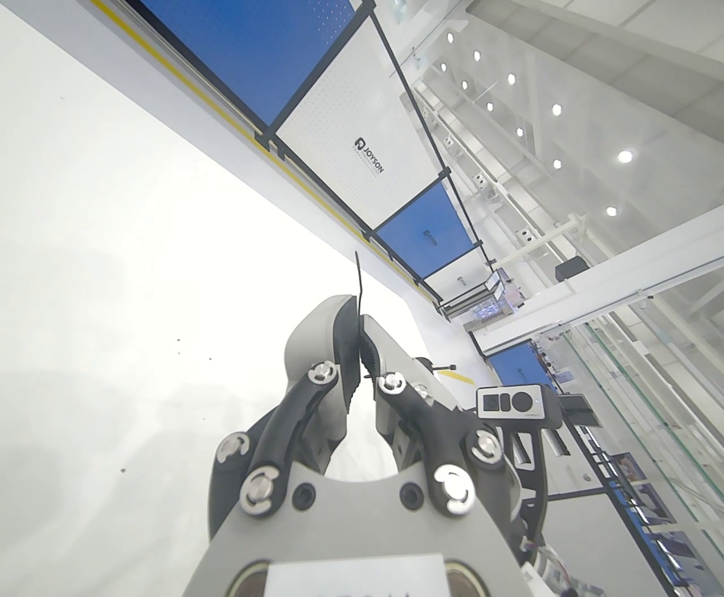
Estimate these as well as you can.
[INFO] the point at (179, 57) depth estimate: 1466 mm
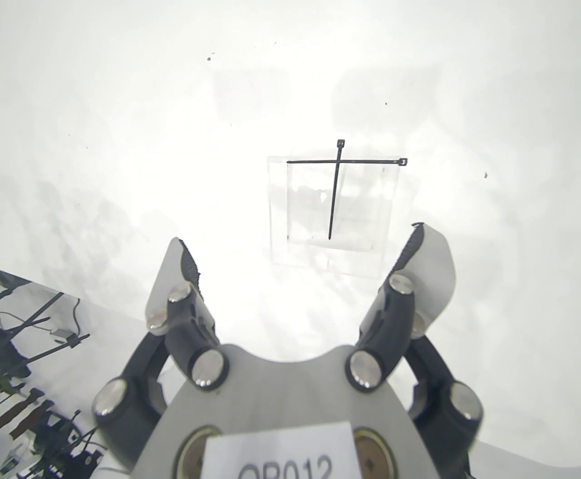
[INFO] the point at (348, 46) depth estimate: 150 mm
